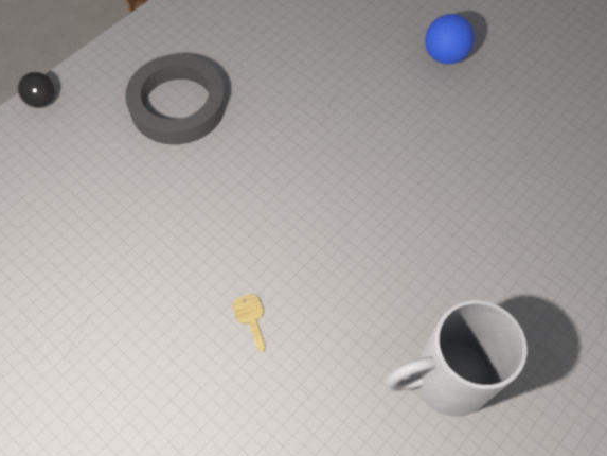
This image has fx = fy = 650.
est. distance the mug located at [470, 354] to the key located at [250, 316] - 214 mm
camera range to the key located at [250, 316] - 631 mm
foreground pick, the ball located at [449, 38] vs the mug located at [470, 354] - The mug
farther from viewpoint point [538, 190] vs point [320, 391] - Point [538, 190]
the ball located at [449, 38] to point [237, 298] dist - 378 mm
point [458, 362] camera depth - 612 mm
